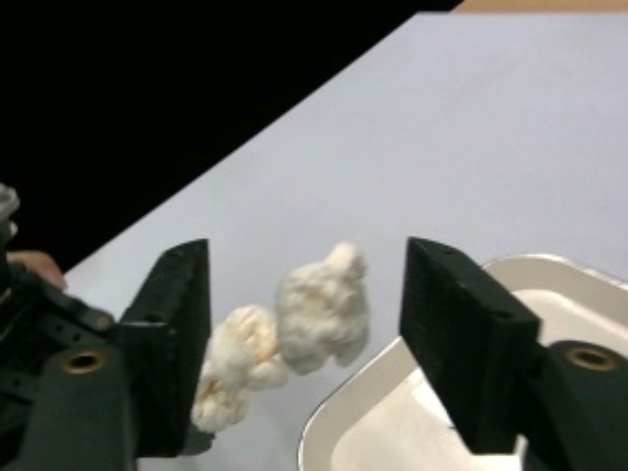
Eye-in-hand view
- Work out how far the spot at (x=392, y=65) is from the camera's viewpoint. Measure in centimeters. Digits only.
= 50.9
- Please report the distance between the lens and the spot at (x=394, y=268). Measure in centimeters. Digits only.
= 29.2
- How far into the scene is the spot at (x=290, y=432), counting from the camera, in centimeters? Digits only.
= 23.9
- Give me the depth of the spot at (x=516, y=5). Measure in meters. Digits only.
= 0.484
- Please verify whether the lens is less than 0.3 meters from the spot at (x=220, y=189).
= No
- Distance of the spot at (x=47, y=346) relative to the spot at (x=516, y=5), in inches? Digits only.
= 19.7
